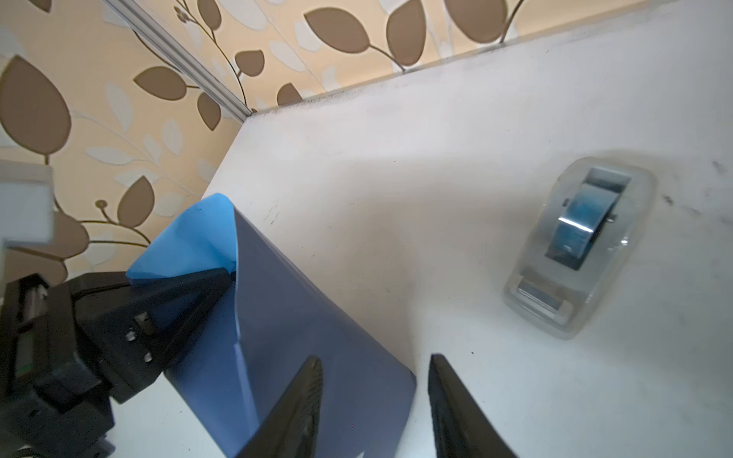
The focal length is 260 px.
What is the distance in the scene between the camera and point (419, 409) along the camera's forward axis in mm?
216

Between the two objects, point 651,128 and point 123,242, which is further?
point 123,242

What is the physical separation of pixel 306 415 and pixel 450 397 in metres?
0.047

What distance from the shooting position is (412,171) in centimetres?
33.3

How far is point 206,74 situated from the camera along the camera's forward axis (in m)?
0.651

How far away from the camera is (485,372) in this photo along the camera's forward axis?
0.205 meters

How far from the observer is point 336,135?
18.13 inches

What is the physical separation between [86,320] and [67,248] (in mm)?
579

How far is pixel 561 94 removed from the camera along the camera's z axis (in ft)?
0.911

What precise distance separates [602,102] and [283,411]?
350 mm

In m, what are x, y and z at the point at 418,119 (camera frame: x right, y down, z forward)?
(0.069, -0.141, 0.370)

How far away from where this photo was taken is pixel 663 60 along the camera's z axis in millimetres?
243

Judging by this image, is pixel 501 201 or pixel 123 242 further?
pixel 123 242

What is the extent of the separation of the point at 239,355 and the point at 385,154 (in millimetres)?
316

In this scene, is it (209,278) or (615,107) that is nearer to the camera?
(209,278)

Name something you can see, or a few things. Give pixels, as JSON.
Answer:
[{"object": "clear tape dispenser", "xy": [579, 245]}]

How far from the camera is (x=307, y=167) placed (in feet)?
1.510

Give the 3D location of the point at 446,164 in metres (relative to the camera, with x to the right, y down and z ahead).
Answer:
(0.091, -0.067, 0.311)
